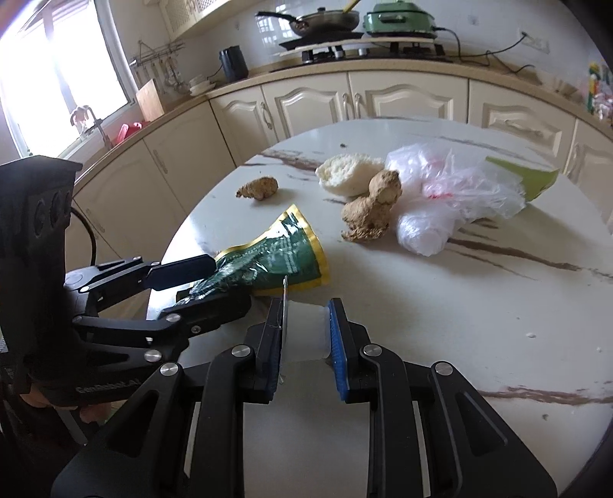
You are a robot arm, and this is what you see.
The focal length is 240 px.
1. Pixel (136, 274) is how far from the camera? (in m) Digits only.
0.126
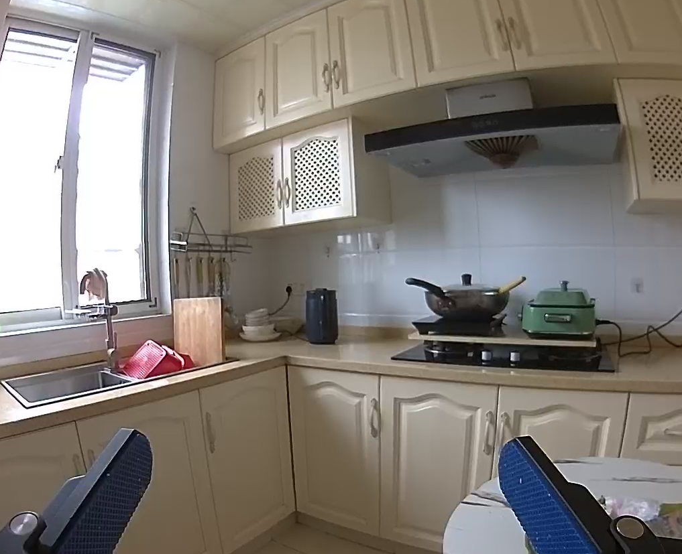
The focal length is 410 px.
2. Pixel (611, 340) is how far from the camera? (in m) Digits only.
1.458
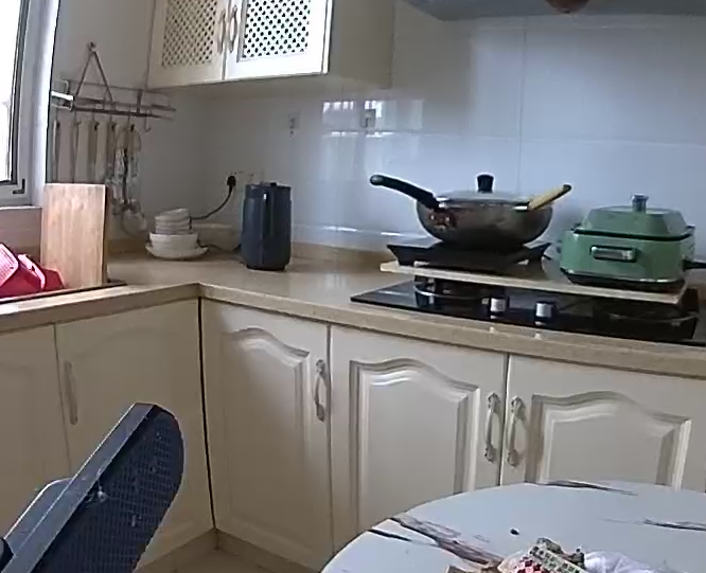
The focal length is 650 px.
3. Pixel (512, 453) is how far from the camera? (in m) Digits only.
1.164
